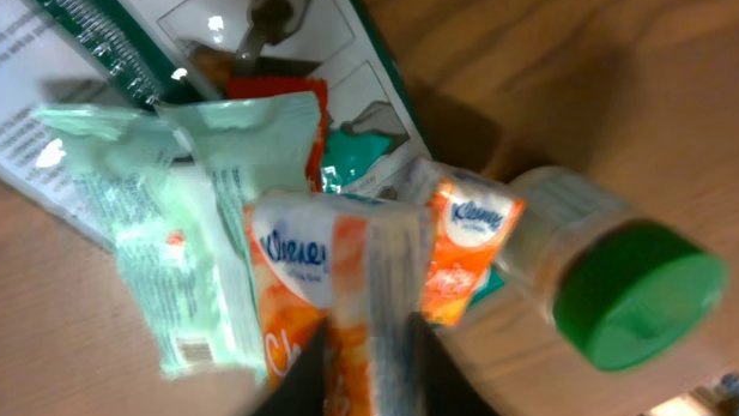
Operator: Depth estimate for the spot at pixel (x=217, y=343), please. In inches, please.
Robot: approximately 6 in
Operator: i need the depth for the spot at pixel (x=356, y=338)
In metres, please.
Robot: approximately 0.08 m
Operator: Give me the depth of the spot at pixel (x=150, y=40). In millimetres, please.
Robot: approximately 119 mm
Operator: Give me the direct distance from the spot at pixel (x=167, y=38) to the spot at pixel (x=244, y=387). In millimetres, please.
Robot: approximately 194 mm
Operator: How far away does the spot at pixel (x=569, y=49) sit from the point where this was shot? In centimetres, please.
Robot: approximately 18 cm
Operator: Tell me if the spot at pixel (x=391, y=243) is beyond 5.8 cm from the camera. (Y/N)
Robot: Y
